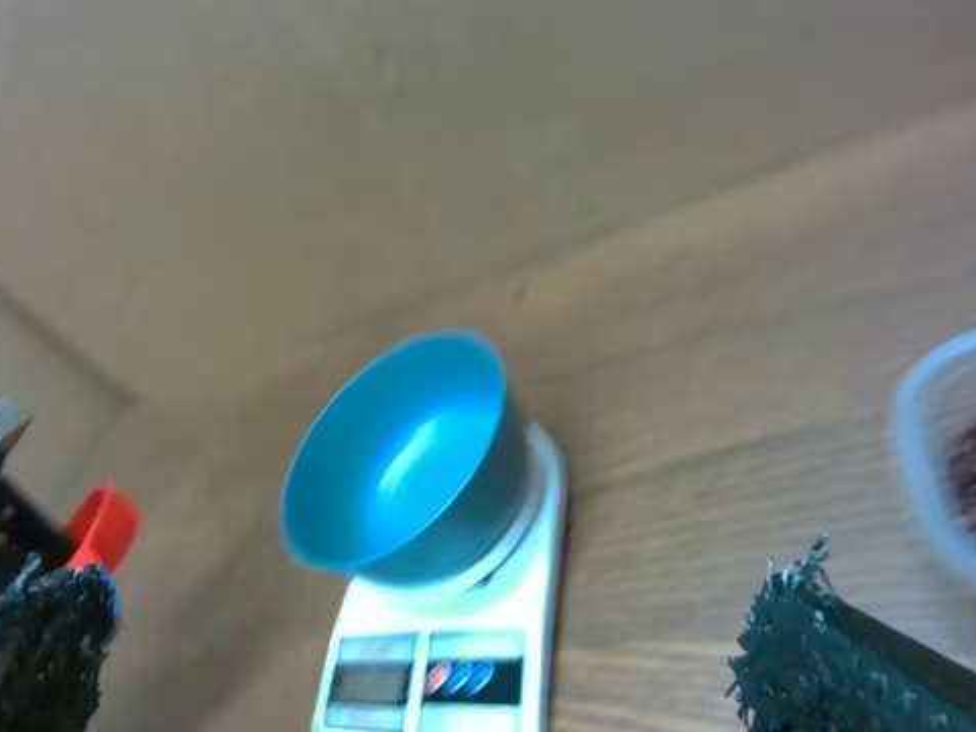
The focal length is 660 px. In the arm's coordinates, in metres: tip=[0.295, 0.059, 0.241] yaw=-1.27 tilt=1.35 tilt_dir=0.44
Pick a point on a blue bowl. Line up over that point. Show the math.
Blue bowl: pixel (403, 489)
Spot straight below the gripper: below the picture
Gap right in the picture ≈ -0.170 m
Gap up in the picture ≈ 0.249 m
Picture right, in the arm's axes = (cos(yaw), sin(yaw)) = (cos(-1.27), sin(-1.27)) = (0.296, -0.955)
Picture up, in the arm's axes = (-sin(yaw), cos(yaw)) = (0.955, 0.296)
Move = gap right · picture right + gap up · picture up = -0.170 · (0.296, -0.955) + 0.249 · (0.955, 0.296) = (0.187, 0.236) m
Target = tip + move = (0.295, 0.059) + (0.187, 0.236) = (0.482, 0.295) m
Length of the move = √(0.187² + 0.236²) = 0.301 m
Lined up before the move (within 0.02 m)? 0.301 ≥ 0.02, so no
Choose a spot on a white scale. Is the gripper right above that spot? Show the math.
White scale: pixel (438, 647)
Spot straight below the gripper: below the picture
Gap right in the picture ≈ -0.154 m
Gap up in the picture ≈ 0.139 m
Picture right, in the arm's axes = (cos(yaw), sin(yaw)) = (cos(-1.27), sin(-1.27)) = (0.296, -0.955)
Picture up, in the arm's axes = (-sin(yaw), cos(yaw)) = (0.955, 0.296)
Move = gap right · picture right + gap up · picture up = -0.154 · (0.296, -0.955) + 0.139 · (0.955, 0.296) = (0.087, 0.188) m
Target = tip + move = (0.295, 0.059) + (0.087, 0.188) = (0.382, 0.247) m
Length of the move = √(0.087² + 0.188²) = 0.207 m
Lined up (within 0.02 m)? 0.207 ≥ 0.02, so no
